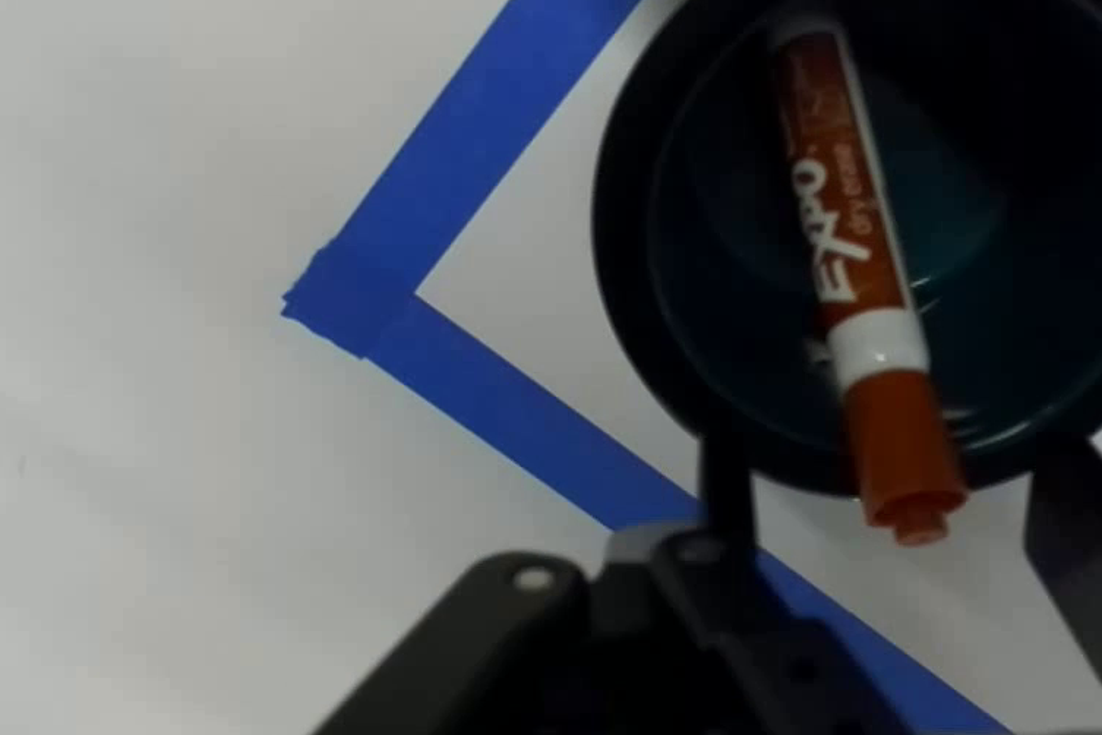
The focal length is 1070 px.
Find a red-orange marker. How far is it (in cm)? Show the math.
Position in the image: (902, 448)
Opposite edges: (815, 290), (902, 269)
Apparent span = sqrt((902 - 815)^2 + (290 - 269)^2) = 89 px
Real span ≈ 1.6 cm
Distance = focal length * real span / apparent span = 1070 * 1.6 / 89 = 19.2 cm
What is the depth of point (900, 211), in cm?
25.0
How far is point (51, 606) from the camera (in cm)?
32.0
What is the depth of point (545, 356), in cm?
28.3
